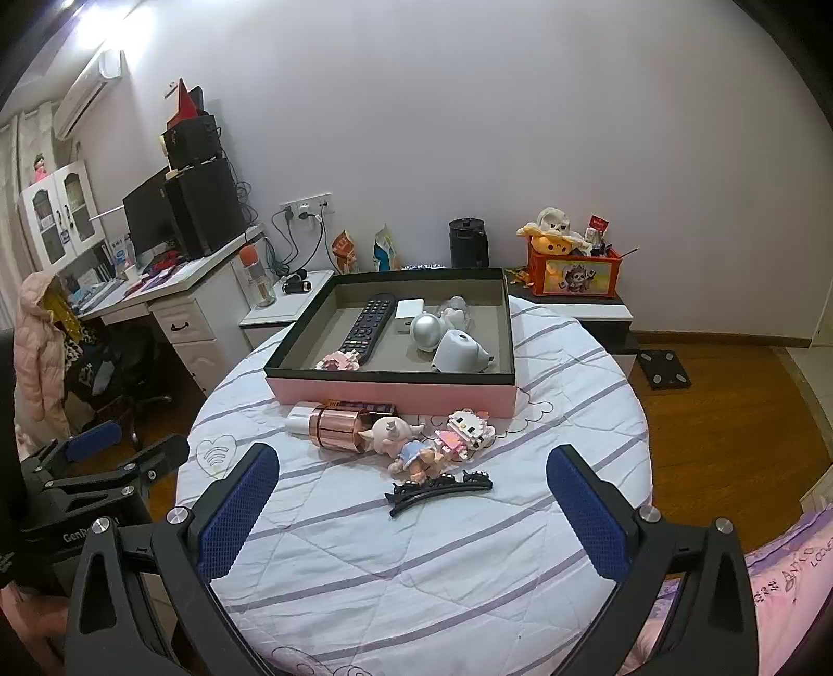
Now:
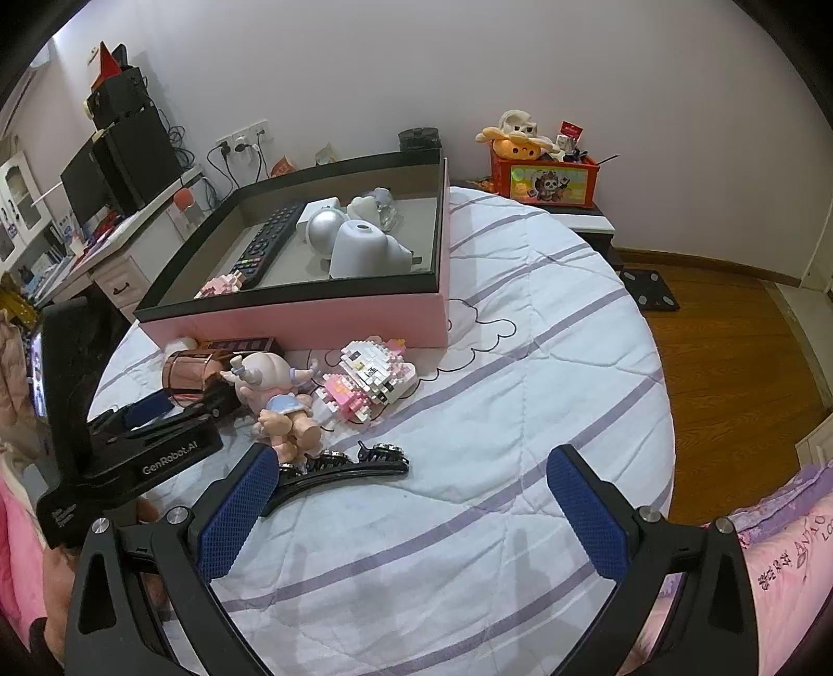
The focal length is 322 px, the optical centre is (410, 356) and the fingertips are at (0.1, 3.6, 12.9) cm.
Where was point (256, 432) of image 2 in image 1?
[398, 465]
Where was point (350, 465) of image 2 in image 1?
[456, 484]
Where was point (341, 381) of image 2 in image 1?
[451, 435]
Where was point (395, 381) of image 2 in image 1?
[484, 436]
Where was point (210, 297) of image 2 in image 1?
[340, 371]
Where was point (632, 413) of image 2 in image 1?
[622, 458]
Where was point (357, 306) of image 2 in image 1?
[462, 390]
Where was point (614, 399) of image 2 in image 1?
[611, 450]
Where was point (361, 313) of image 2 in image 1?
[460, 394]
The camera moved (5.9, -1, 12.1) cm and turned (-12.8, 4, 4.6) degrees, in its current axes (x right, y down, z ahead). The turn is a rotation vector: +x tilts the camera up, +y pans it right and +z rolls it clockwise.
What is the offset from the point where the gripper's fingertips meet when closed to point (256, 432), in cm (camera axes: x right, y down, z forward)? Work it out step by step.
Same point in image 1: (398, 465)
Lens distortion: too large to triangulate
Depth by eye ≈ 17.2 cm
Right of the camera ≈ -9.2 cm
Down from the camera ≈ 4.5 cm
From the fingertips = (right, down, depth) - fingertips = (-9.2, 4.5, 17.2) - (0.1, 3.6, 12.9) = (-9.3, 0.9, 4.3) cm
Would the fingertips close on that exact spot? no
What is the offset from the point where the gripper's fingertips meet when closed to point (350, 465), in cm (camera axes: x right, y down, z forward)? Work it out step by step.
Same point in image 1: (456, 484)
Lens distortion: too large to triangulate
Depth by eye ≈ 15.9 cm
Right of the camera ≈ -3.1 cm
Down from the camera ≈ 5.7 cm
From the fingertips = (right, down, depth) - fingertips = (-3.1, 5.7, 15.9) - (0.1, 3.6, 12.9) = (-3.2, 2.1, 3.0) cm
Would the fingertips close on that exact spot? no
